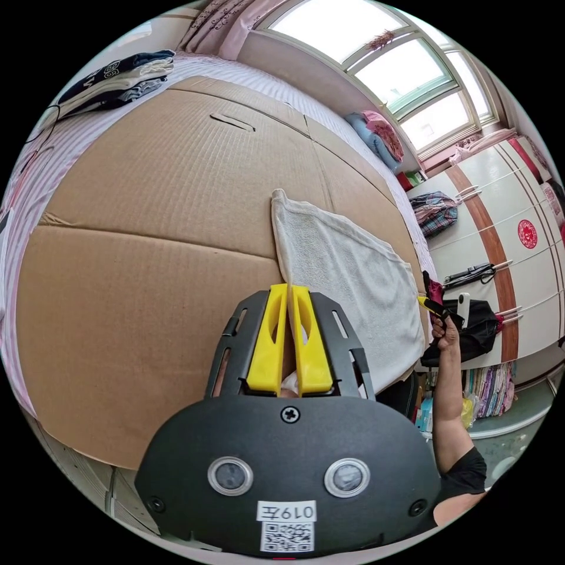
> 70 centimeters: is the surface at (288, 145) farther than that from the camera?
No
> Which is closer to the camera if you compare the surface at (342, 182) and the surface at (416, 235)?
The surface at (342, 182)
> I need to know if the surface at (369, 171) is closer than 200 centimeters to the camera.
Yes
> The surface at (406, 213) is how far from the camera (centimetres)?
128 centimeters
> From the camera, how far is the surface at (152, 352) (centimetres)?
16 centimeters
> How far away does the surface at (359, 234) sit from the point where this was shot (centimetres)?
48 centimeters
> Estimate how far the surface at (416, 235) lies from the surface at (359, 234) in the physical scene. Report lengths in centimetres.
144 centimeters
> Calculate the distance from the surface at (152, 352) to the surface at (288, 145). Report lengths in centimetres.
68 centimeters
